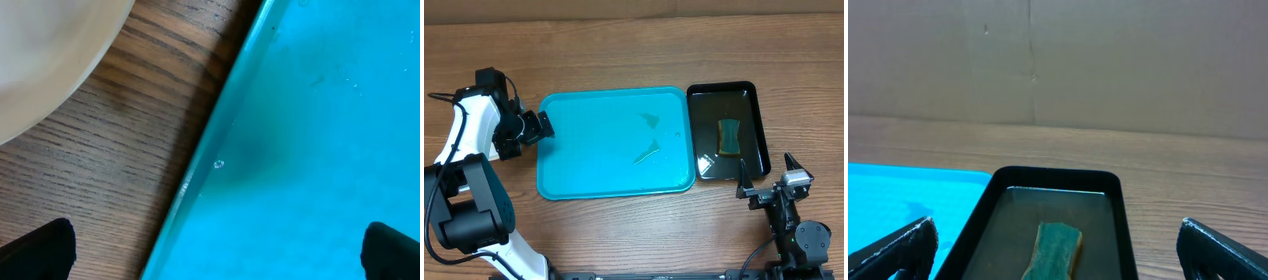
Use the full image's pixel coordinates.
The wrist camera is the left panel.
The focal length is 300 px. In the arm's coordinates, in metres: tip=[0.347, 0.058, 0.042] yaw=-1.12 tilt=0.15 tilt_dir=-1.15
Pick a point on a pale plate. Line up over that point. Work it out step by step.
Pale plate: at (4, 46)
Going straight down, the gripper lands at: (201, 156)
Offset right in the image ≈ -0.070 m
Offset up in the image ≈ 0.051 m
Image right, in the arm's axes = (cos(yaw), sin(yaw)) = (cos(-1.12), sin(-1.12)) = (0.436, -0.900)
Image up, in the arm's axes = (-sin(yaw), cos(yaw)) = (0.900, 0.436)
Move = offset right × image right + offset up × image up = -0.070 × (0.436, -0.900) + 0.051 × (0.900, 0.436) = (0.015, 0.085) m
New position = tip + move = (0.347, 0.058) + (0.015, 0.085) = (0.362, 0.143) m
Distance to move = √(0.015² + 0.085²) = 0.086 m
Already lined up (within 0.02 m)? 0.086 ≥ 0.02, so no
